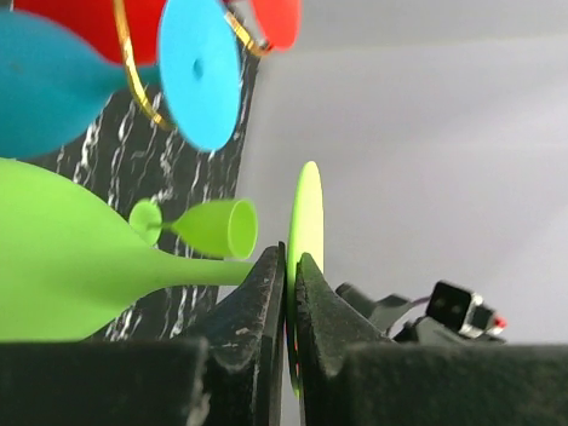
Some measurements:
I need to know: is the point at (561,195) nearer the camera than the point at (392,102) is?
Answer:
yes
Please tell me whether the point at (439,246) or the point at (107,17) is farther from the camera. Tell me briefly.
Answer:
The point at (439,246).
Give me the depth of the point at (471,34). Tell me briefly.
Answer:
About 913 mm from the camera.
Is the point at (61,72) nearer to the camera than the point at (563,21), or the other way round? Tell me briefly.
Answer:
The point at (61,72), by the look of it.
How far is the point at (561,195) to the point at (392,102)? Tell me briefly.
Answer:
About 357 mm, straight-line.
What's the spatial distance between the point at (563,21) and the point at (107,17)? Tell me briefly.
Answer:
843 mm
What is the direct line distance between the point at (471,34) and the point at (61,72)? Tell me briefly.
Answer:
About 885 mm, straight-line.
